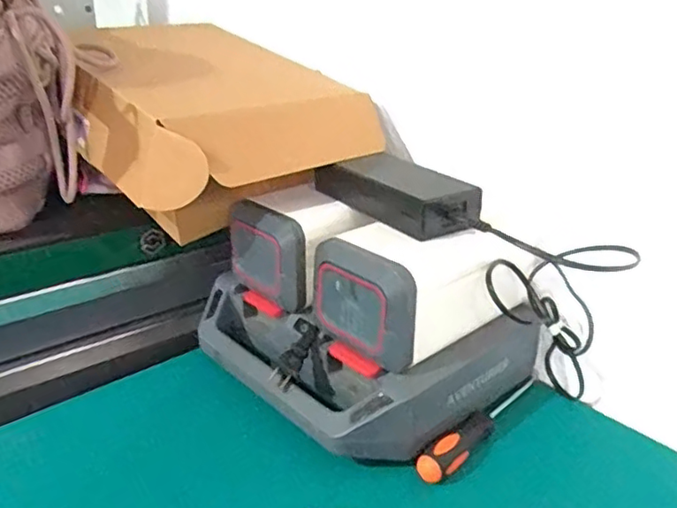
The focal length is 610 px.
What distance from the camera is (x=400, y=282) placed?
470 mm

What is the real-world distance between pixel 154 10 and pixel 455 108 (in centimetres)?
85.0

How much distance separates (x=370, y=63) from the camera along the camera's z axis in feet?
5.46

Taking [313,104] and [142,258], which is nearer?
[313,104]

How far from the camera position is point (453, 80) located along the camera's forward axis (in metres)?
1.66

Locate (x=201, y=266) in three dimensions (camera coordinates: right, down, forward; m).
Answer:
(-0.163, 0.015, 0.723)

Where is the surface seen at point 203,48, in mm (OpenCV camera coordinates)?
(-160, -244, 722)

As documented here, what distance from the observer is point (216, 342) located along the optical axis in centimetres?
61.3

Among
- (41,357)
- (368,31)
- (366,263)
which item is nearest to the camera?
(366,263)

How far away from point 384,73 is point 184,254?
1.16 m

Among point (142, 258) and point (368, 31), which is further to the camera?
point (368, 31)

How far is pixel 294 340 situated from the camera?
0.55 m

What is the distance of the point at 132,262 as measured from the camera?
2.194 ft

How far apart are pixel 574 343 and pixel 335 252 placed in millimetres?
239

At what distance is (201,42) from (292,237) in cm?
31.1

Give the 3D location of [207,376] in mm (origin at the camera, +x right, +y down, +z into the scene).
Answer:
(-130, 122, 604)

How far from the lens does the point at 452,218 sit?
0.52 m

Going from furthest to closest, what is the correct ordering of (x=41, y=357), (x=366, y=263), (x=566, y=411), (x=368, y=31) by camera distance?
(x=368, y=31) → (x=41, y=357) → (x=566, y=411) → (x=366, y=263)

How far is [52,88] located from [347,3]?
1.16 m

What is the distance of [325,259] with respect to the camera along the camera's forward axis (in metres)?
0.51

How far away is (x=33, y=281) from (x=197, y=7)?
911mm

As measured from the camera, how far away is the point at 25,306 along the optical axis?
1.991 feet
